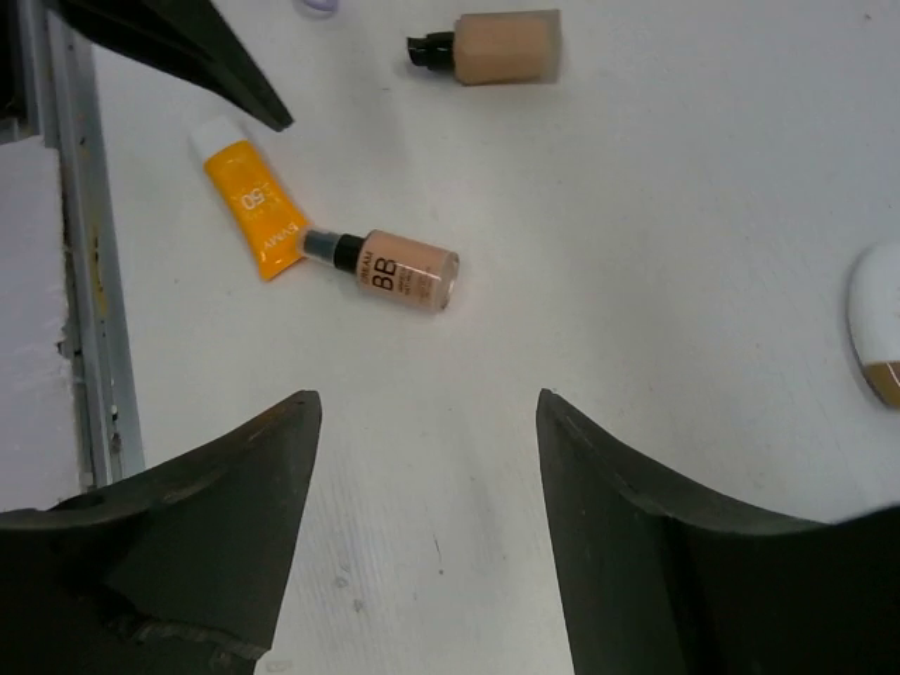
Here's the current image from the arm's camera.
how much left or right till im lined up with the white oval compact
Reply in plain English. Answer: 239 mm to the right, approximately.
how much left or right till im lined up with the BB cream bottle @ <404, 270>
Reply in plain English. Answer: 20 mm to the left, approximately.
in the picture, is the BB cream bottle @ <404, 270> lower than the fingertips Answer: No.
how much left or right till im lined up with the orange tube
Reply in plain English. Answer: 108 mm to the left, approximately.
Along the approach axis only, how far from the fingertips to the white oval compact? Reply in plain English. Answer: Approx. 129 mm.
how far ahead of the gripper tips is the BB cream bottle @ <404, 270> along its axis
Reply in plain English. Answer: 145 mm or so.
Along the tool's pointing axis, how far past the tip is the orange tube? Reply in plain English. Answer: 195 mm forward.
